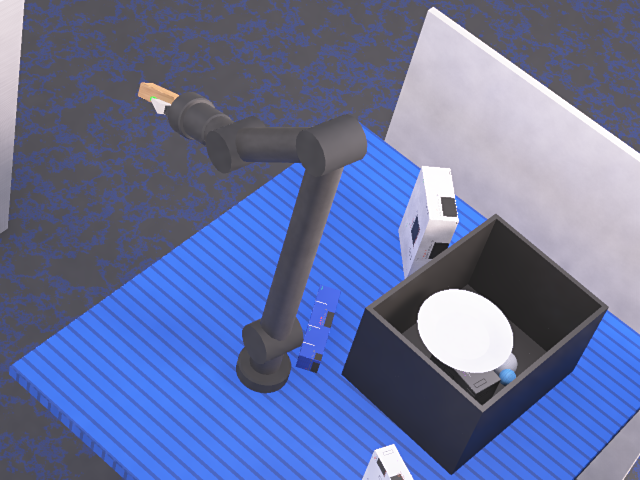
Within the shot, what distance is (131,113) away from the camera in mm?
4536

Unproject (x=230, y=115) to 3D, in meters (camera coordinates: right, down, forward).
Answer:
(-0.268, -0.373, 4.613)

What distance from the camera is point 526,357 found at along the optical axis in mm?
3193

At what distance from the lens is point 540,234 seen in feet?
11.944

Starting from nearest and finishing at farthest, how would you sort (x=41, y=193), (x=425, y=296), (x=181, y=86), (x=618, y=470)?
1. (x=425, y=296)
2. (x=618, y=470)
3. (x=41, y=193)
4. (x=181, y=86)

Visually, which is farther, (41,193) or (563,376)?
(41,193)

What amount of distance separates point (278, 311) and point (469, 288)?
594 millimetres

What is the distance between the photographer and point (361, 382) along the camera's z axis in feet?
9.962

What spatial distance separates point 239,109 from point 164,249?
61.3 cm

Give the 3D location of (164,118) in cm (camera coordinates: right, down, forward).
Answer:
(-46.0, -35.9, 455.0)

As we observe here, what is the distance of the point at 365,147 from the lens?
2.539 m

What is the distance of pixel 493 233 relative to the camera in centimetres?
315.7

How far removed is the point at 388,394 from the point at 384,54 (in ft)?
7.004

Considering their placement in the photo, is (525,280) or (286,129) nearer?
(286,129)

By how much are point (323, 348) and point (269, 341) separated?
0.616 feet

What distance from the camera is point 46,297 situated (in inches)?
159.25

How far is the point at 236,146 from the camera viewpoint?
2.715 meters

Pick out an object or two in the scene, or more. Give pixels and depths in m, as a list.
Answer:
- box [428,219]: 3.116 m
